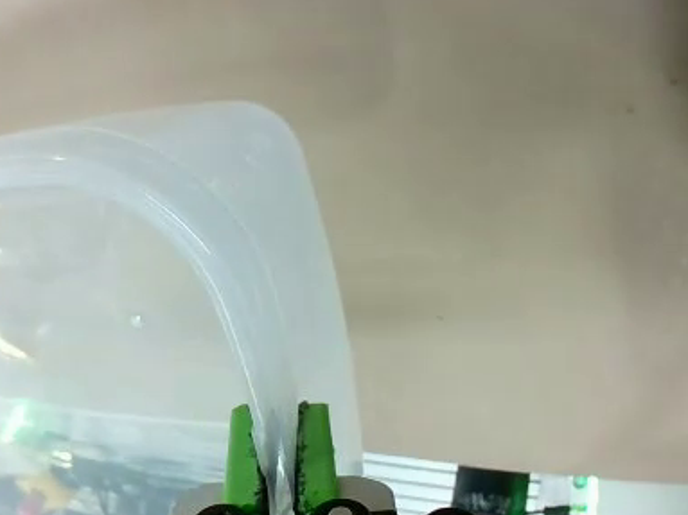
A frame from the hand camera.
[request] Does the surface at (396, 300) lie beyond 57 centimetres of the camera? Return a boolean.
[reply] false
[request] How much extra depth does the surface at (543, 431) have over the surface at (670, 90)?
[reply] Close to 14 centimetres.
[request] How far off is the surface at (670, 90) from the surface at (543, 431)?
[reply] About 24 centimetres.
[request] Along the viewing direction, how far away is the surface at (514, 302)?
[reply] Looks like 36 centimetres.
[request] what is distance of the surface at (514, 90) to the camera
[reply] 29 centimetres, roughly.
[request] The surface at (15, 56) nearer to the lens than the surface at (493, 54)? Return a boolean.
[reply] false
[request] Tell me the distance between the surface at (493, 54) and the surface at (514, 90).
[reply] About 2 centimetres, straight-line.
